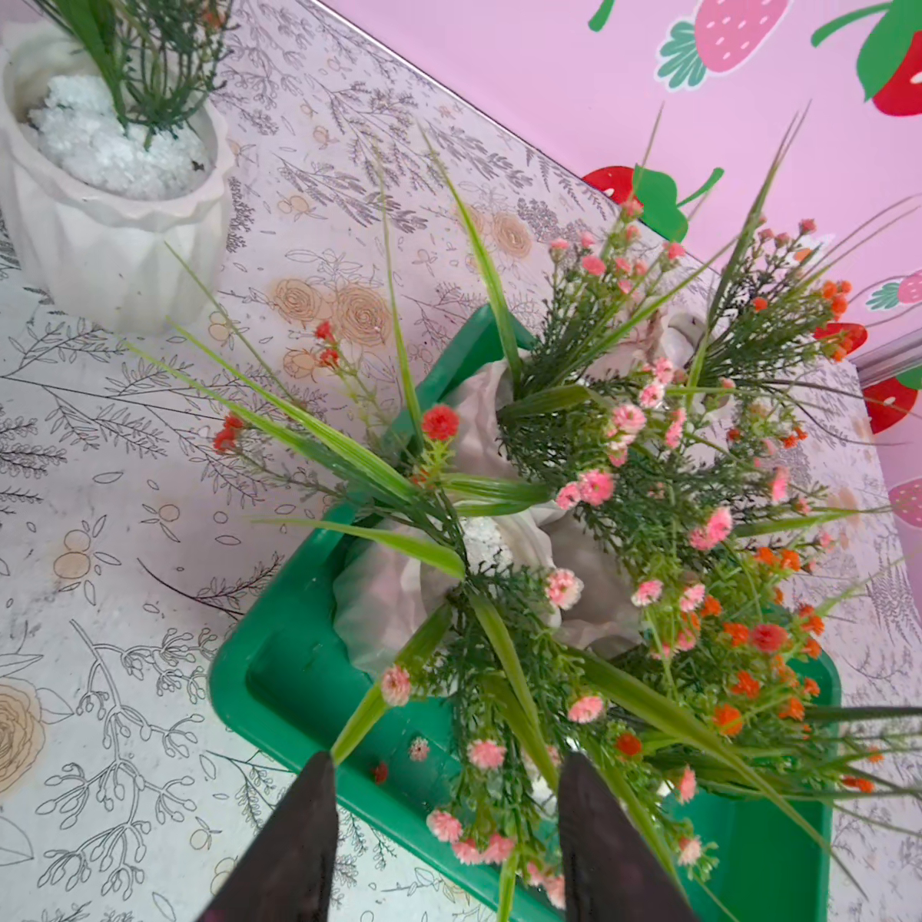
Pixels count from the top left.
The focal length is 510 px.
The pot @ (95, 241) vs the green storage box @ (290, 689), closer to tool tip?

The green storage box

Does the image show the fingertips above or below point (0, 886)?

Above

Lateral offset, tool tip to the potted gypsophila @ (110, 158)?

14.2 centimetres to the left

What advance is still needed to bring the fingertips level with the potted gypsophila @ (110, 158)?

18.4 centimetres

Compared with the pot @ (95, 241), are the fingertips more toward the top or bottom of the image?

Bottom

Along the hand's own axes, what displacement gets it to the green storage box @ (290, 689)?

7.7 centimetres to the left, 10.5 centimetres down and 11.3 centimetres forward

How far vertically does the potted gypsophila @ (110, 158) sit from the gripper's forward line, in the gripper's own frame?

10.3 centimetres up

